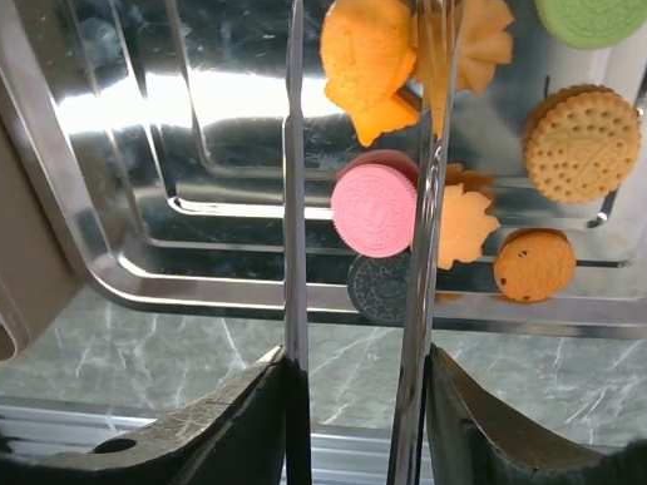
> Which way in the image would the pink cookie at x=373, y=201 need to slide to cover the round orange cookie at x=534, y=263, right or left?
Right
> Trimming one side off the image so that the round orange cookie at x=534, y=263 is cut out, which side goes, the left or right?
Right
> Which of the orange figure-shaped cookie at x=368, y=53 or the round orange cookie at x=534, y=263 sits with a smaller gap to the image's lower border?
The round orange cookie
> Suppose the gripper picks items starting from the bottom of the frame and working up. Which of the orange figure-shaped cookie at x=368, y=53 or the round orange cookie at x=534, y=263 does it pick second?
The orange figure-shaped cookie
